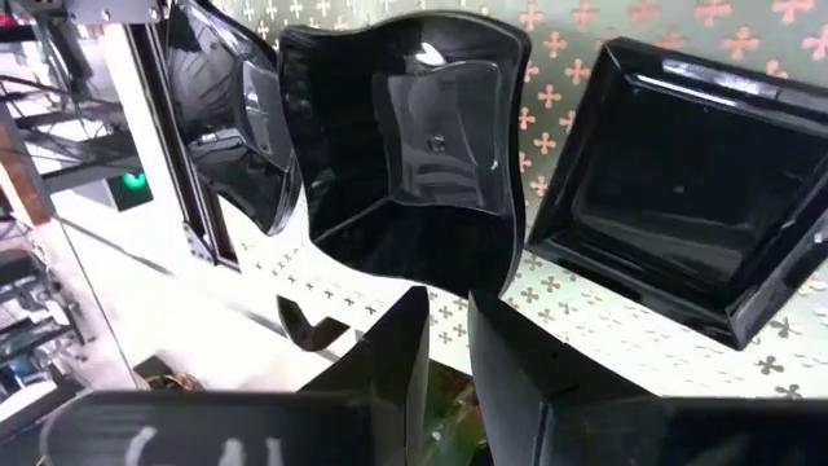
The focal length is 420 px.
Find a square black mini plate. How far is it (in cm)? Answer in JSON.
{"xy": [682, 212], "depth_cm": 11.4}
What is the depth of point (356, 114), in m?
0.15
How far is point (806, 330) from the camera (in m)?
0.12
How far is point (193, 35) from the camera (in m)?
0.17
